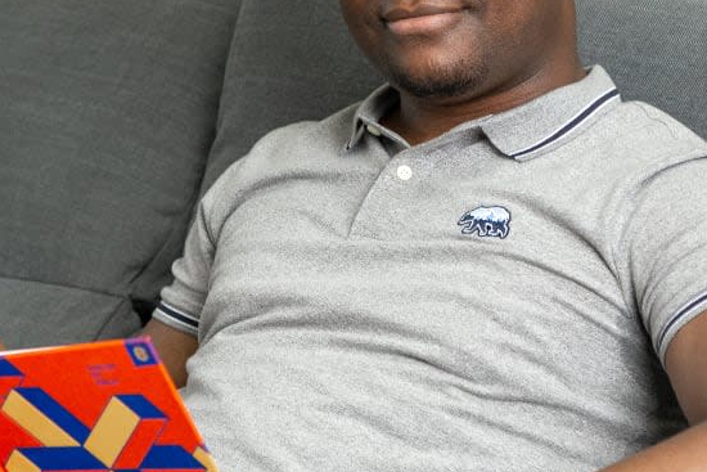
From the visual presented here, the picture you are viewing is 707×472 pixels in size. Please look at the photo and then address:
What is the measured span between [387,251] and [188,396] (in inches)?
7.6

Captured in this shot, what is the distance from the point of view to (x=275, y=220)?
5.64ft

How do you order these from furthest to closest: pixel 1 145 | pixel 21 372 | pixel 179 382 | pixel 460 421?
1. pixel 1 145
2. pixel 179 382
3. pixel 460 421
4. pixel 21 372

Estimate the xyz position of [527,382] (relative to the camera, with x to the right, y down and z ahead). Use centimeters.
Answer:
(12, 10, 152)

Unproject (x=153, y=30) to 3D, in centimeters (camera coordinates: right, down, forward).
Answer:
(-21, -21, 220)

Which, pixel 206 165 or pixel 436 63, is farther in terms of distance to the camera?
pixel 206 165

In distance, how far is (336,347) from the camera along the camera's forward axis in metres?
1.60

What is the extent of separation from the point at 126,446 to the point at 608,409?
0.37 m

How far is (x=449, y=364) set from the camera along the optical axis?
1.54m

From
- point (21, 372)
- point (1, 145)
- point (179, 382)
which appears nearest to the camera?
point (21, 372)

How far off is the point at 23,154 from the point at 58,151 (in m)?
0.04

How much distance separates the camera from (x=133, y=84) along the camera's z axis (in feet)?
7.14

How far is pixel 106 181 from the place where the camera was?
214 centimetres

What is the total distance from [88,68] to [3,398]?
0.94 meters

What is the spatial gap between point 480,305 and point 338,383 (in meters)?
0.12

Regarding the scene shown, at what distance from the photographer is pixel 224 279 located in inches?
67.8

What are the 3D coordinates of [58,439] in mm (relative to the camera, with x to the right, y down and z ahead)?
(-184, 127, 1332)

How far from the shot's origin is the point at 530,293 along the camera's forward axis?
5.03 ft

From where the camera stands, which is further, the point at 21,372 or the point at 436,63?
the point at 436,63

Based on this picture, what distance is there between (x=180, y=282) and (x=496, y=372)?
1.37 ft

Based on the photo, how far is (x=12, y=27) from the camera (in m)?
2.25

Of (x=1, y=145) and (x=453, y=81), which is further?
(x=1, y=145)

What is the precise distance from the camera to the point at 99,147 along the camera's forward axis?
2157 mm
